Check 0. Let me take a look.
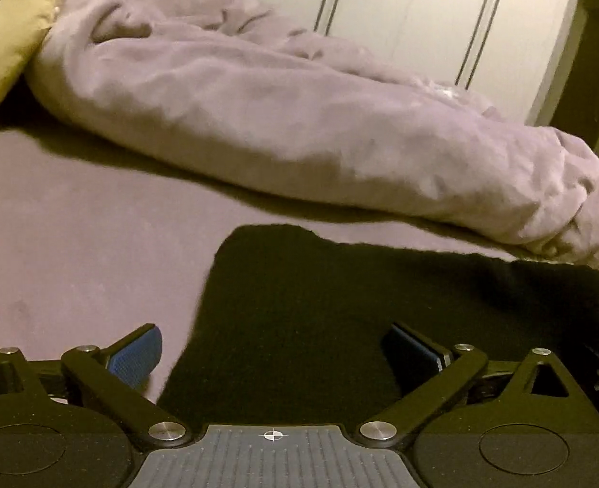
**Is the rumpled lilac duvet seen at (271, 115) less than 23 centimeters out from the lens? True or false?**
false

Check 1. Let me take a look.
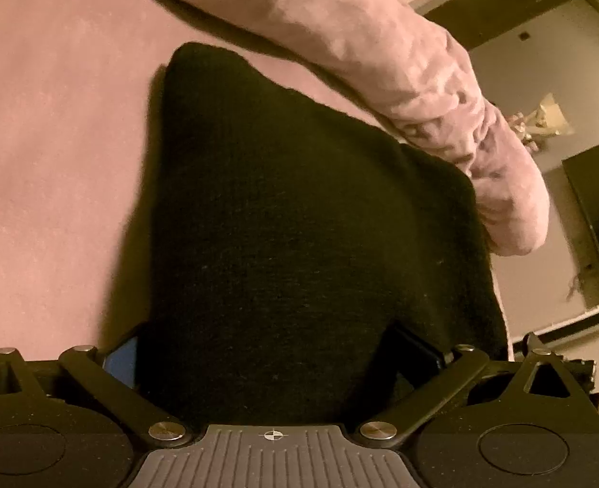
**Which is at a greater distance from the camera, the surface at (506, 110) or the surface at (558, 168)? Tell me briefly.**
It's the surface at (506, 110).

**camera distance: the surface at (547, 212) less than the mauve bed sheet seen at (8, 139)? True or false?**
false

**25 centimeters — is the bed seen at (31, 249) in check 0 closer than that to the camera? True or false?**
true

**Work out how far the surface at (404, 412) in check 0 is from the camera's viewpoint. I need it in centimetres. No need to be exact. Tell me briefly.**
The depth is 7 centimeters.

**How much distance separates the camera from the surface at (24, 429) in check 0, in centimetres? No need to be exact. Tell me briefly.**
5 centimeters, roughly.

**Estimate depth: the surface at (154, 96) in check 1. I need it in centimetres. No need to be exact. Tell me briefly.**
Estimated at 19 centimeters.

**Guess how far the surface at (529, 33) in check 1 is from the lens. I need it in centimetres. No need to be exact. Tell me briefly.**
Roughly 218 centimeters.

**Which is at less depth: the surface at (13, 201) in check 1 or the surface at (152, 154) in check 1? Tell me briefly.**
The surface at (13, 201) in check 1 is closest.

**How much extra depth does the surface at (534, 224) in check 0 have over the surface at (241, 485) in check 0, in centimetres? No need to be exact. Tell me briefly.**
30 centimeters, approximately.

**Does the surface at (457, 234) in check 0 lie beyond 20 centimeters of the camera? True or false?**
true

